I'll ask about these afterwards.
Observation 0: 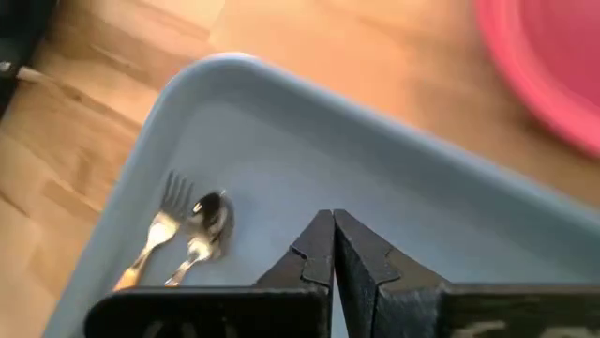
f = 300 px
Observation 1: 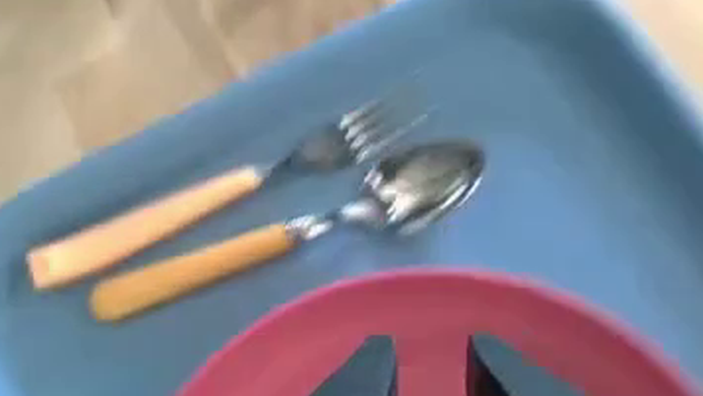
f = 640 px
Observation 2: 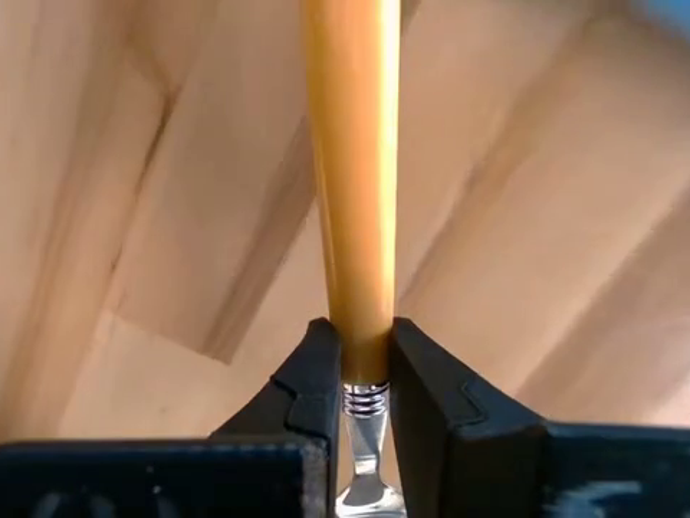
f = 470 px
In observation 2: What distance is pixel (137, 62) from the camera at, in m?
0.121 m from the camera.

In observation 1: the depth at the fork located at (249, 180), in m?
It's about 0.310 m away.

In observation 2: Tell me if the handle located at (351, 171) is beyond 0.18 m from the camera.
no

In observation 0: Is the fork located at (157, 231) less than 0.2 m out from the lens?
no

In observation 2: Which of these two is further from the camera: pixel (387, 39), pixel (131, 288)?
Farther: pixel (131, 288)

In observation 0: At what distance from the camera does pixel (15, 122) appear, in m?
Its depth is about 0.300 m.

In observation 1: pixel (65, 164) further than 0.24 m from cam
yes

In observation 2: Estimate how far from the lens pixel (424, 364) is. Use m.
Close to 0.081 m.

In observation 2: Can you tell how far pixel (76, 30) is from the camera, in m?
Roughly 0.118 m.

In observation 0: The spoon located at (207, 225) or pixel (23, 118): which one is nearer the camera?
The spoon located at (207, 225) is closer.

